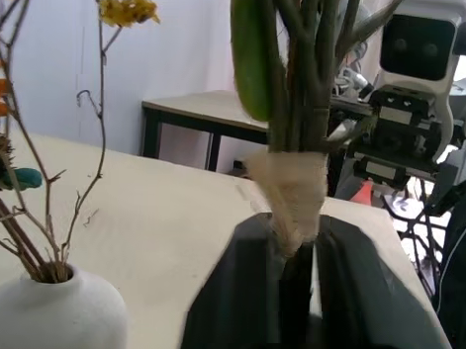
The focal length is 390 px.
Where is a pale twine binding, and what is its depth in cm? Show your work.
Pixel: (291, 181)
Edges: (269, 206), (325, 181)
Size in the image = sqrt((325 - 269)^2 + (206 - 181)^2) = 61 px
True size ≈ 1.3 cm
Distance from the camera = focal length * true size / size in the image = 390 * 1.3 / 61 = 8.3 cm
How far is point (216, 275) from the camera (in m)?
0.070
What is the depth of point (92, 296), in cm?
20.4
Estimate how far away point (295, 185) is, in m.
0.081
